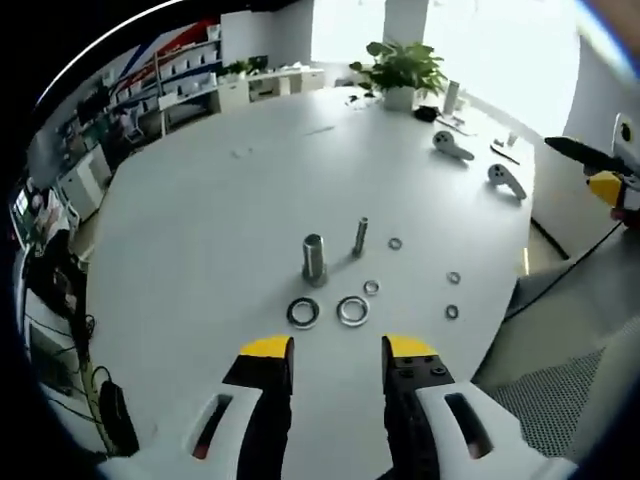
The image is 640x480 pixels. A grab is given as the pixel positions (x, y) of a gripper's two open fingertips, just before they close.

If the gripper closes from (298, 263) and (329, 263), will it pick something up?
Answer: Yes

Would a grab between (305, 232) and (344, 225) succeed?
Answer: No

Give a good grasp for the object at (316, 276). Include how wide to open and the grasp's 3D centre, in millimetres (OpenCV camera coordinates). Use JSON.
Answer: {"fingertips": [[299, 280], [329, 243]], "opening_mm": 55, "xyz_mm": [-20, 15, 216]}

